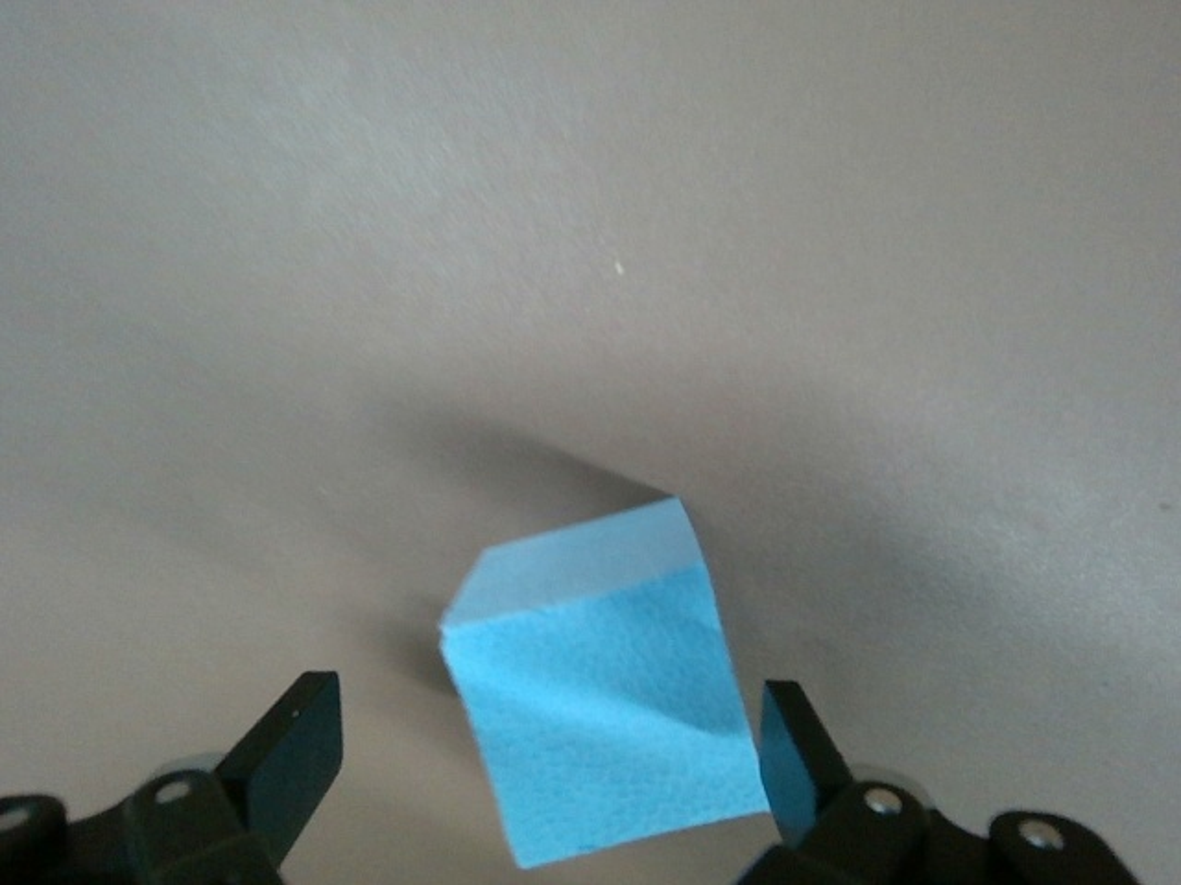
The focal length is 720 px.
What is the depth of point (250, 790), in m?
0.114
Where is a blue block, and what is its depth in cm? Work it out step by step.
Position in the image: (584, 644)
Endpoints: (472, 722), (726, 652)
Size in the image = √((726 - 472)² + (722 - 652)²) = 263 px
True size ≈ 5.4 cm
Depth = focal length · true size / size in the image = 720 · 5.4 / 263 = 14.8 cm
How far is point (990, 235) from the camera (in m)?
0.198
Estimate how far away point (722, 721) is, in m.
0.146
